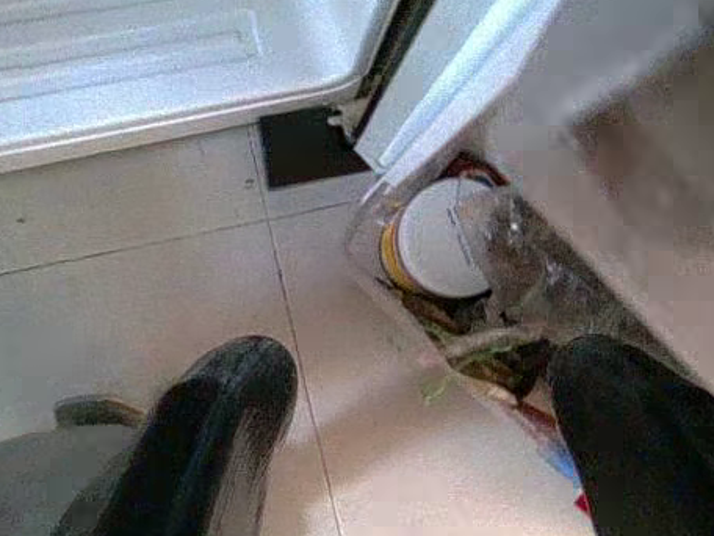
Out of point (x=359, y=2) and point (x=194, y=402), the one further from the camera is point (x=359, y=2).
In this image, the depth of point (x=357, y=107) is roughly 512 millimeters.
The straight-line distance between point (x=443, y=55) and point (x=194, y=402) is 290 millimeters.
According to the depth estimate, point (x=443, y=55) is 328 millimeters from the camera.
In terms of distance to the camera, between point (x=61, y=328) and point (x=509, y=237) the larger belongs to point (x=61, y=328).
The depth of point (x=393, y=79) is 410 millimeters.
